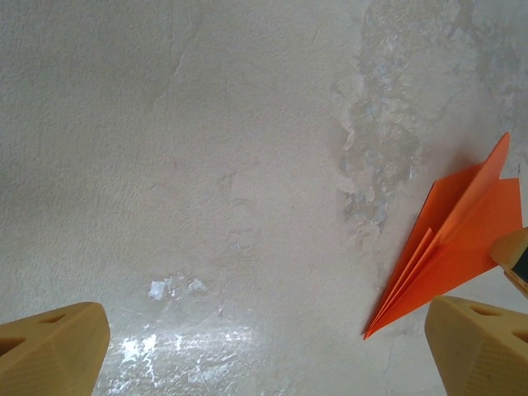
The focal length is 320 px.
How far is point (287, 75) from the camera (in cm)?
17.8
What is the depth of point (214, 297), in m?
0.172
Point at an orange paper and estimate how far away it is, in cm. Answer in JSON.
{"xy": [472, 208], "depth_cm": 27.2}
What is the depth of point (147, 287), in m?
0.153
